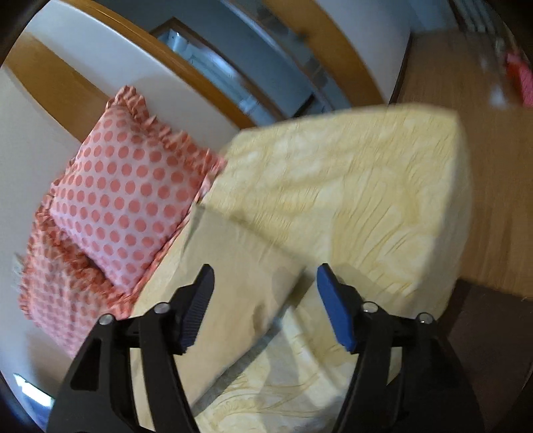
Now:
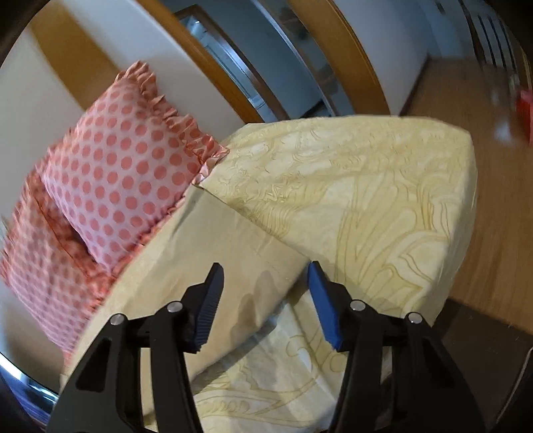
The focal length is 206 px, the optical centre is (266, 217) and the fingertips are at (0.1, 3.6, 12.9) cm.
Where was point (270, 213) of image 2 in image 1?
[269, 221]
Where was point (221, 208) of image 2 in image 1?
[223, 221]
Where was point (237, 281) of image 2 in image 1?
[244, 289]
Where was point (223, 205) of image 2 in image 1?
[225, 218]
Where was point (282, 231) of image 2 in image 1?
[281, 238]
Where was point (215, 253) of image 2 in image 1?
[223, 266]
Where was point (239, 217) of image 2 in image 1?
[240, 229]
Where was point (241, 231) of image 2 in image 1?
[243, 243]
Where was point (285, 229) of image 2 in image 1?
[284, 236]
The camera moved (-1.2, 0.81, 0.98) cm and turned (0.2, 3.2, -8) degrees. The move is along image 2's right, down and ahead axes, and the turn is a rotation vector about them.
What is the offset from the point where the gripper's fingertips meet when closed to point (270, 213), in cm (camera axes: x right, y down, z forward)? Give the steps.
Same point in image 1: (269, 221)
Lens distortion: small
Without the rotation = (269, 221) rotated by (-0.2, -3.2, 8) degrees = (257, 221)
Disparity in x = 257 − 270 = -13 px
Pixels from centre = 257 − 266 = -9 px
Depth = (focal length × move right − pixels from centre × move ahead) / disparity = (206 × (-1.2) − (-9) × 0.98) / (-13) = (-247.2 − (-8.82)) / (-13) = -238.38 / (-13) = 18.3 cm
Right of the camera = (x − centre x) × depth / focal length = (270 − 266) × 18.3 / 206 = 0.4 cm
Down from the camera = (y − centre y) × depth / focal length = (213 − 217) × 18.3 / 206 = -0.4 cm
From the fingertips = (right, down, depth) − fingertips = (0.4, -0.4, 18.3) − (0.1, 3.6, 12.9) = (0.3, -4.0, 5.4) cm
Between the fingers? no
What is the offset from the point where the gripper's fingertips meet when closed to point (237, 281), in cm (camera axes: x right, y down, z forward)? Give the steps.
Same point in image 1: (244, 289)
Lens distortion: small
Without the rotation = (244, 289) rotated by (-0.2, -3.2, 8) degrees = (222, 286)
Disparity in x = 222 − 237 = -15 px
Pixels from centre = 222 − 266 = -44 px
Depth = (focal length × move right − pixels from centre × move ahead) / disparity = (206 × (-1.2) − (-44) × 0.98) / (-15) = (-247.2 − (-43.12)) / (-15) = -204.08 / (-15) = 13.6 cm
Right of the camera = (x − centre x) × depth / focal length = (237 − 266) × 13.6 / 206 = -1.9 cm
Down from the camera = (y − centre y) × depth / focal length = (281 − 217) × 13.6 / 206 = 4.2 cm
From the fingertips = (right, down, depth) − fingertips = (-1.9, 4.2, 13.6) − (0.1, 3.6, 12.9) = (-2.0, 0.6, 0.7) cm
Between the fingers? maybe
